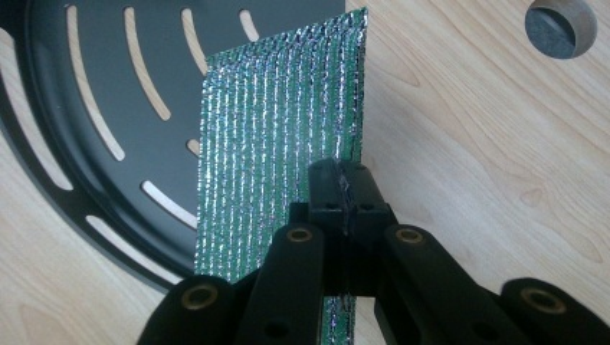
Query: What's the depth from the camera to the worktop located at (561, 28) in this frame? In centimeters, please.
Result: 22.0 cm
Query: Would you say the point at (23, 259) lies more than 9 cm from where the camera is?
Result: Yes
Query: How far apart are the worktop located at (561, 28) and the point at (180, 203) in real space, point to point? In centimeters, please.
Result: 29.0 cm
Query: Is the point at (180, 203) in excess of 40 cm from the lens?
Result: No
